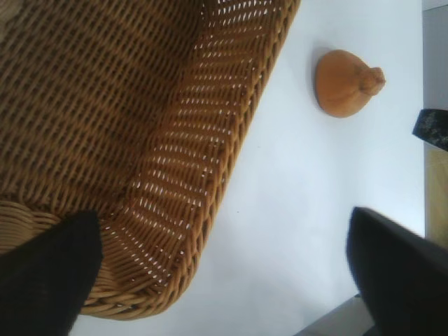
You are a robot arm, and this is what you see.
The width of the orange is 7 centimetres.
The orange has a depth from the camera of 43 centimetres.
